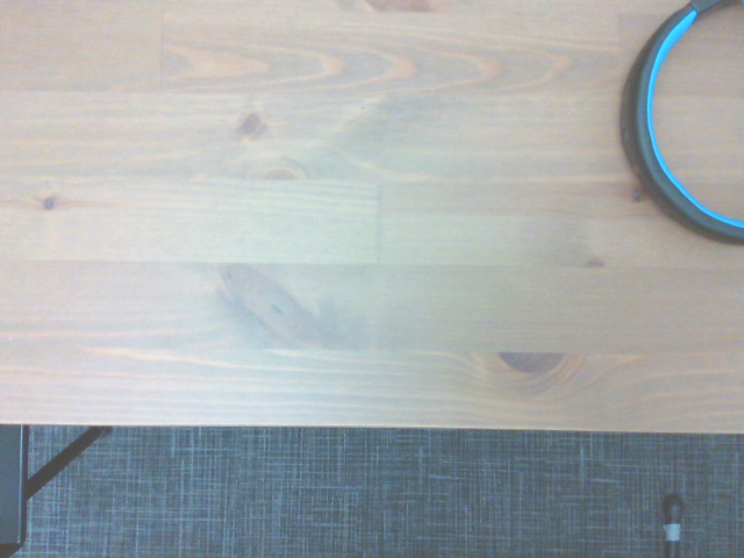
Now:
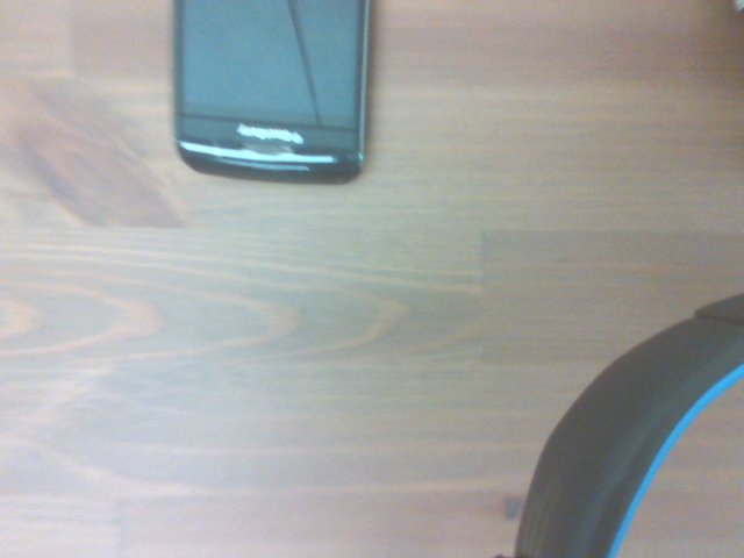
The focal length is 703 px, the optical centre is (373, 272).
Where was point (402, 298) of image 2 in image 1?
[565, 56]
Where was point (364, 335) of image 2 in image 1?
[540, 80]
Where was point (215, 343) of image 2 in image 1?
[447, 83]
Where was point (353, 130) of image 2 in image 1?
out of view
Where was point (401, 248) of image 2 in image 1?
[566, 24]
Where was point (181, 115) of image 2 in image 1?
out of view
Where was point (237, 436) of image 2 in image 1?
[457, 145]
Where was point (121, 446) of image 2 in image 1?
[385, 149]
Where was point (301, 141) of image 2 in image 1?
out of view
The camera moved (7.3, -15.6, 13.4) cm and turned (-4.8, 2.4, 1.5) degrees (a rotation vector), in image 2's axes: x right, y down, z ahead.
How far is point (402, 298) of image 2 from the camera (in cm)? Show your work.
Same point in image 1: (565, 56)
Lens distortion: small
Corrected for the turn = (565, 56) rotated by (4.8, -2.4, -1.5) degrees = (532, -12)
Disparity in y = -12 - 298 = -310 px
Pixels from centre = -12 - 272 = -284 px
Depth = (focal length * move down - pixels from centre * move ahead) / disparity = (703 * (-15.6) - (-284) * 13.4) / (-310) = (-10966.8 - (-3805.6)) / (-310) = -7161.2 / (-310) = 23.1 cm
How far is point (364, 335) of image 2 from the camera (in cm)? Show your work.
Same point in image 1: (540, 80)
Lens distortion: small
Corrected for the turn = (540, 80) rotated by (4.8, -2.4, -1.5) degrees = (507, 13)
Disparity in y = 13 - 335 = -322 px
Pixels from centre = 13 - 272 = -259 px
Depth = (focal length * move down - pixels from centre * move ahead) / disparity = (703 * (-15.6) - (-259) * 13.4) / (-322) = (-10966.8 - (-3470.6)) / (-322) = -7496.2 / (-322) = 23.3 cm
